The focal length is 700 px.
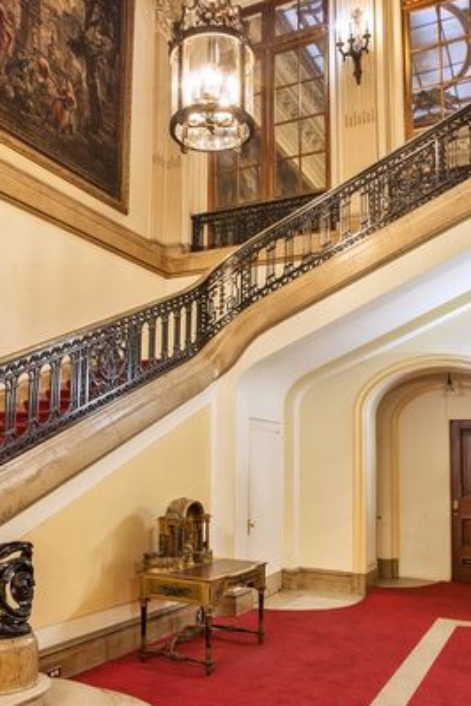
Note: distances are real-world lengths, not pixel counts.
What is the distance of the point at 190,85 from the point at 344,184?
7.73 feet

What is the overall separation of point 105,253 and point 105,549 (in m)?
4.52

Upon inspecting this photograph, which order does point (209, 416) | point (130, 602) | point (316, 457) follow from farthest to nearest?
point (316, 457)
point (209, 416)
point (130, 602)

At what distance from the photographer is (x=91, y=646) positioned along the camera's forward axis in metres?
5.06

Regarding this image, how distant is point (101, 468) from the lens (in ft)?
17.3

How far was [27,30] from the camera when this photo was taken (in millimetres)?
7656

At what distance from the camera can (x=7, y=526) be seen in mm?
4400

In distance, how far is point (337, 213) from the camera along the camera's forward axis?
770 cm

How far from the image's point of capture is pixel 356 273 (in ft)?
21.3

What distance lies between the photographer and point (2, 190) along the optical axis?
714cm

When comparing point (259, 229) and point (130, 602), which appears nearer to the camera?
point (130, 602)

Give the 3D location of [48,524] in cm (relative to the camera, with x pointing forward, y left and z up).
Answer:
(473, 123, -112)

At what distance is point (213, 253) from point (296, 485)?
11.4 feet

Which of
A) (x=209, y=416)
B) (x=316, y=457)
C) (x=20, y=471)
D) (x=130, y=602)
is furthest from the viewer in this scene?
(x=316, y=457)

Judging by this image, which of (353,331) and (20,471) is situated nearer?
(20,471)

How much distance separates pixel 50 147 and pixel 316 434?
177 inches

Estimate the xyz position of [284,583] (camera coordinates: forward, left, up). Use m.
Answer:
(7.97, -0.54, -2.54)

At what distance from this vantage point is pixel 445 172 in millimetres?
6729

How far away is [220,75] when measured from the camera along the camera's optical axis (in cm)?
507

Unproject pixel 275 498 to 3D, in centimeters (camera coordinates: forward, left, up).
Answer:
(786, -44, -159)

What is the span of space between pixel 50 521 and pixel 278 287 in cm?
330

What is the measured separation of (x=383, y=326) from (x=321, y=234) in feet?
5.92
